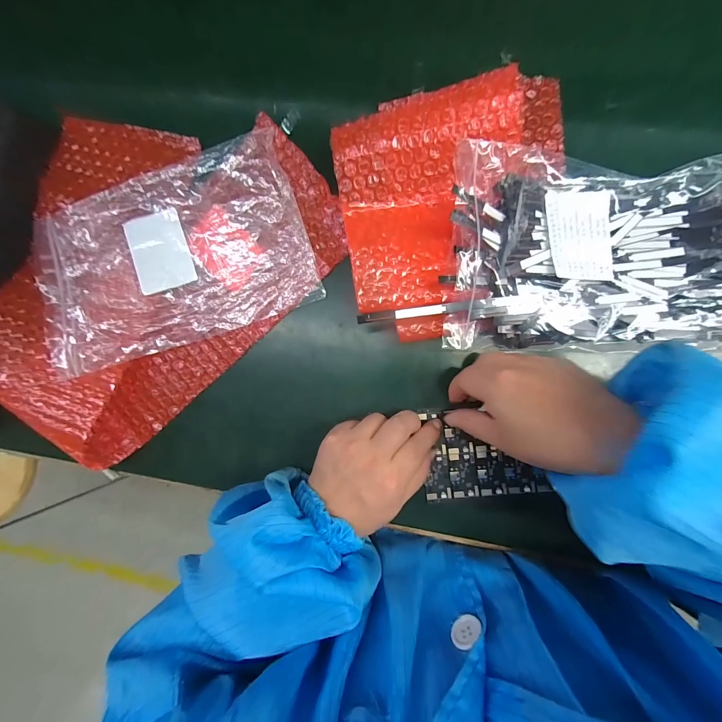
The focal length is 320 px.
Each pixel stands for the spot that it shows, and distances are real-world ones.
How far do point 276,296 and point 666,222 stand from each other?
1.049ft

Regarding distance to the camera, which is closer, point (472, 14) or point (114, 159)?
point (114, 159)

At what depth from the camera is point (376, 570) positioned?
0.798 ft

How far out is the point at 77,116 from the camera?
0.304m

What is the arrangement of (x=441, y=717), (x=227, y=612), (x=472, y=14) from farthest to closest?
(x=472, y=14)
(x=227, y=612)
(x=441, y=717)

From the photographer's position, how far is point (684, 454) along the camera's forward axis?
0.133 meters

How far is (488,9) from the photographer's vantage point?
363mm

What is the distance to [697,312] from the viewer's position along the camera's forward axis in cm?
23.9

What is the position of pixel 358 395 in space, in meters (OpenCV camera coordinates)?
(-0.002, 0.029, 0.276)

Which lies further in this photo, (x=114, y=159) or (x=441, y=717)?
(x=114, y=159)

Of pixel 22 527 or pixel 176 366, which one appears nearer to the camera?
pixel 176 366

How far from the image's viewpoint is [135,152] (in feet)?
0.984

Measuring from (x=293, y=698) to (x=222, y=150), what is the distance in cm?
38.6

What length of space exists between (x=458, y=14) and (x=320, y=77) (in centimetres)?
17.3

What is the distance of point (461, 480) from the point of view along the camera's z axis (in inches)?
10.66

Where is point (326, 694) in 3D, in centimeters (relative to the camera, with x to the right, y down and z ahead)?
(-1.8, 17.3, 16.8)

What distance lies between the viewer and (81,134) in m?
0.304

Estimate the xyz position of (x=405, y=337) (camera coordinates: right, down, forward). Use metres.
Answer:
(0.035, -0.019, 0.258)

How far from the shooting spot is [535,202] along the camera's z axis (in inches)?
9.88

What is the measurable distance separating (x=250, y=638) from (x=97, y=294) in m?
0.300

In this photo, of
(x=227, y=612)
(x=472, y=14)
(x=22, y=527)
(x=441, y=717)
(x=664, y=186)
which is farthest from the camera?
(x=22, y=527)

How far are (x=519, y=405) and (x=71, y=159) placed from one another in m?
0.440

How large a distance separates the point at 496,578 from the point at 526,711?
0.091 meters
